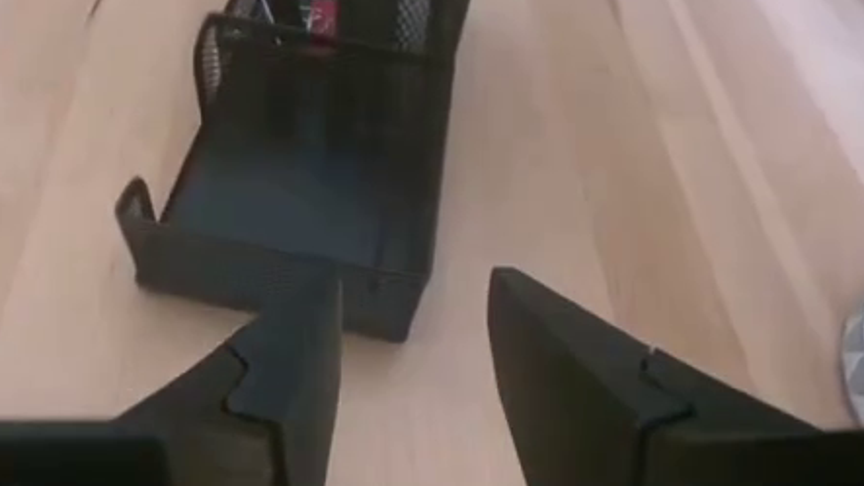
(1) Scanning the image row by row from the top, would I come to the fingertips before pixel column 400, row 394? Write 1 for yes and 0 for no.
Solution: 1.
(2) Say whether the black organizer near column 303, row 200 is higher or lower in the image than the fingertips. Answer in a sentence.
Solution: The black organizer near column 303, row 200 is higher in the image.
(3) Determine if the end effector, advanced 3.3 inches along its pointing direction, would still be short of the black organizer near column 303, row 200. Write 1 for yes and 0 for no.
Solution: 1
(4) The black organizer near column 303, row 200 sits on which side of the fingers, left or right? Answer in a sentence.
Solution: To grasp the black organizer near column 303, row 200, the jaws have to slide left.
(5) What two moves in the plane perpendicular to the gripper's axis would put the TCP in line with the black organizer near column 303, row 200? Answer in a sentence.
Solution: In the end effector's frame, pointing the fingers straight at the black organizer near column 303, row 200 calls for a shift of 1.3 inches to the left and 1.3 inches down.
